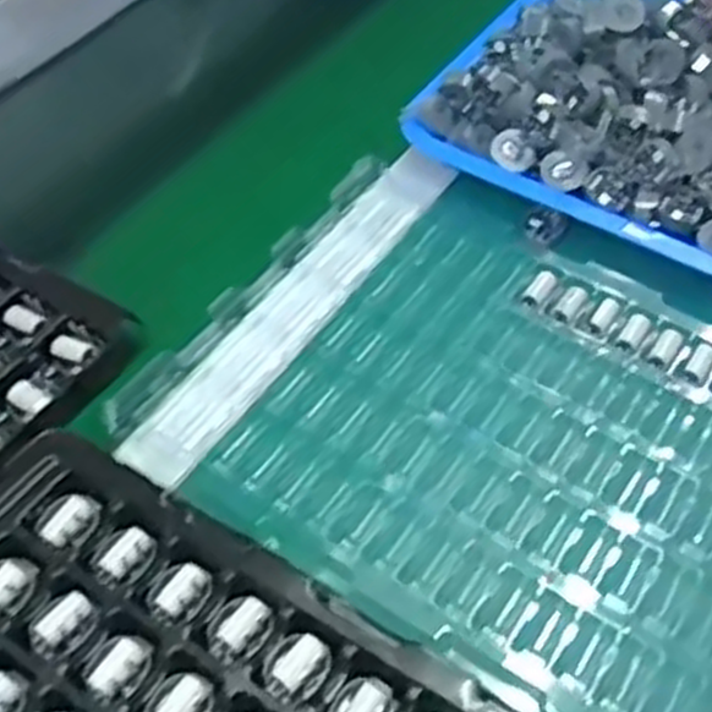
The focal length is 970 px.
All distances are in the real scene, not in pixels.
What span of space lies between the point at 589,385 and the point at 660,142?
0.158 metres

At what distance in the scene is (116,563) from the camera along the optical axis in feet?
1.509

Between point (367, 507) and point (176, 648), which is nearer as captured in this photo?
point (176, 648)

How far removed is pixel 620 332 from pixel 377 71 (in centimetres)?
100.4

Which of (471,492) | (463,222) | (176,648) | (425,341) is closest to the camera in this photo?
(176,648)

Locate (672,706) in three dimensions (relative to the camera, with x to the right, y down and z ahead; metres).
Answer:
(0.136, 0.149, 0.417)

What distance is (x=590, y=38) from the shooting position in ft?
1.948

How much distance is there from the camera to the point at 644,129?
0.562 meters

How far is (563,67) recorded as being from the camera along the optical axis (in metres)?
0.573

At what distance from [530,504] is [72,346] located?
10.27 inches

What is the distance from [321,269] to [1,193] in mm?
894

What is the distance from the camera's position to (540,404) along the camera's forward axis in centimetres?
50.2

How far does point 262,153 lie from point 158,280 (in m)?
0.240

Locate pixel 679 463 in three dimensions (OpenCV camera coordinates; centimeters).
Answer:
(16.5, 5.4, 48.4)

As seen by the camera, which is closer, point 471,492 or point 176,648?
point 176,648

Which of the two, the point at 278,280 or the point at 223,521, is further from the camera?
the point at 278,280

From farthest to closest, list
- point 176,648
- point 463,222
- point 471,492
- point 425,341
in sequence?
point 463,222 → point 425,341 → point 471,492 → point 176,648

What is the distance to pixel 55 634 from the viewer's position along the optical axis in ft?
1.462

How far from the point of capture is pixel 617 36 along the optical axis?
593mm

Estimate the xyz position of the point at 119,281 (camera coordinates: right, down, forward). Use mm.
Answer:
(-329, -110, 1436)

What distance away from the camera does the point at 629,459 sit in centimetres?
48.3

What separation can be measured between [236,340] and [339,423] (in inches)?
2.90

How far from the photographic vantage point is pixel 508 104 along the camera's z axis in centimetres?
59.7
